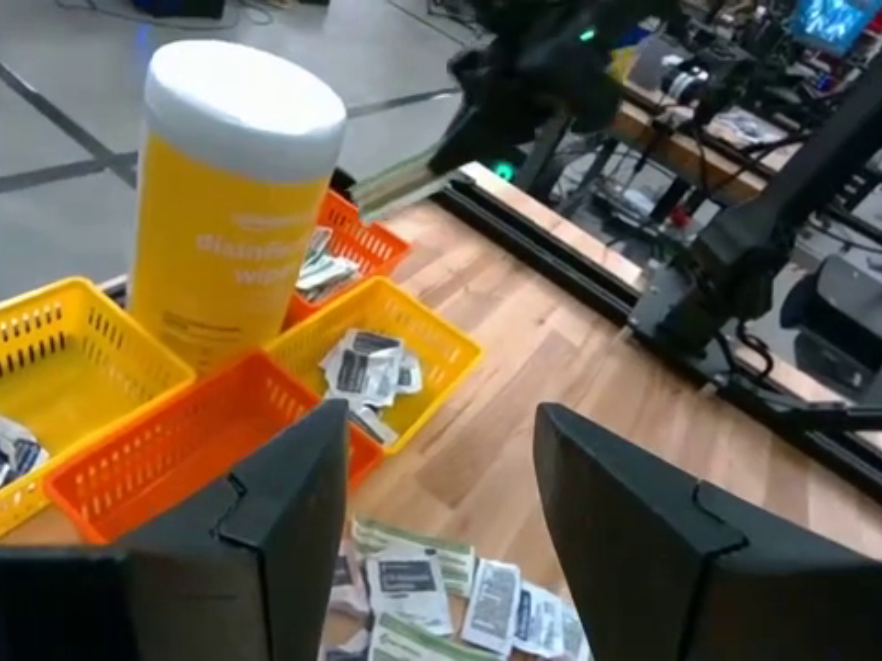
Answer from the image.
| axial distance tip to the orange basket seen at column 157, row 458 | 21 centimetres |
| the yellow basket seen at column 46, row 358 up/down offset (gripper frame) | Down: 9 centimetres |
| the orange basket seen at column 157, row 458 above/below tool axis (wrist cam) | Down: 13 centimetres |
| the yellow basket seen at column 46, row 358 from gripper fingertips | 37 centimetres |
